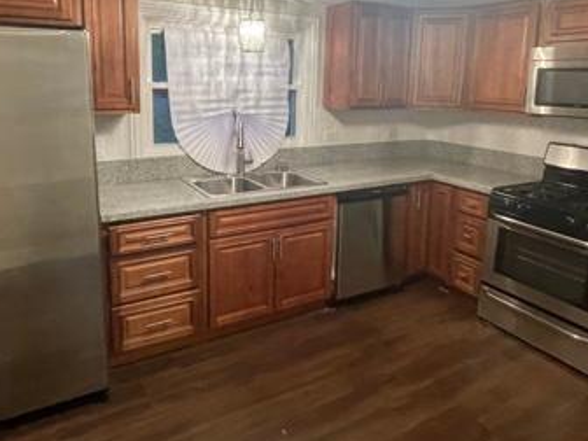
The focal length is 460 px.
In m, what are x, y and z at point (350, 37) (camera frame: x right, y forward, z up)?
(0.42, 3.26, 1.37)

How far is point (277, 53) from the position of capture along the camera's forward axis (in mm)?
3273

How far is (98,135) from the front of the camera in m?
2.82

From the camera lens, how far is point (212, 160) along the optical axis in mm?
3230

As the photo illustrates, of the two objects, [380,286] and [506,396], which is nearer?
[506,396]

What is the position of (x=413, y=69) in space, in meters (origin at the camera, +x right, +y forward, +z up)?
(0.96, 3.57, 1.23)

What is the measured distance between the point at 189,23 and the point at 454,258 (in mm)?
2530

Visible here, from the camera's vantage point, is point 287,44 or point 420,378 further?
point 287,44

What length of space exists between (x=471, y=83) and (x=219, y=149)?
192 centimetres

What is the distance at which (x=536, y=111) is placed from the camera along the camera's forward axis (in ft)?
9.66

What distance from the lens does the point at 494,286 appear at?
3156 mm

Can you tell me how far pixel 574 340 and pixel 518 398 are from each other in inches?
19.5

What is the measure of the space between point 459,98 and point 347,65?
89 centimetres

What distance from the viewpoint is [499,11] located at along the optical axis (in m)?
3.05

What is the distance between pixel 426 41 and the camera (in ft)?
11.4

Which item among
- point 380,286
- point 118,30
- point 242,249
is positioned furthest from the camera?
point 380,286

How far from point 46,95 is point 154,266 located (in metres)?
1.10

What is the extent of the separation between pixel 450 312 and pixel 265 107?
196 cm

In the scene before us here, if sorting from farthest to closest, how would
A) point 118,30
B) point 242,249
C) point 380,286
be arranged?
point 380,286 > point 242,249 > point 118,30

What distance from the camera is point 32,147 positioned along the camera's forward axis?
74.8 inches

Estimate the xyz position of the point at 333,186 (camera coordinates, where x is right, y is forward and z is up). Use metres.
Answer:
(0.26, 3.05, 0.25)

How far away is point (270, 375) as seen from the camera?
8.76ft

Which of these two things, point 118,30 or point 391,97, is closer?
point 118,30
